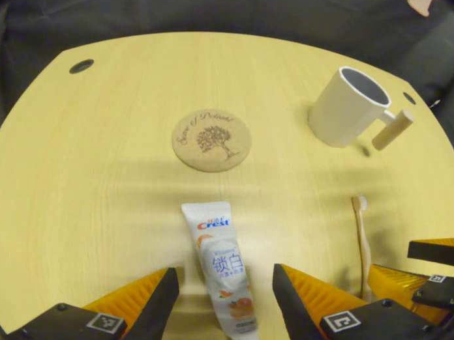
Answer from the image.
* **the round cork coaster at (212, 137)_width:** 9.3 centimetres
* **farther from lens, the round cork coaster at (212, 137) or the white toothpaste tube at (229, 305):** The round cork coaster
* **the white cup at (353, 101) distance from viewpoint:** 19.1 centimetres
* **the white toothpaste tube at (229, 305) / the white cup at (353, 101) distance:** 26.3 centimetres
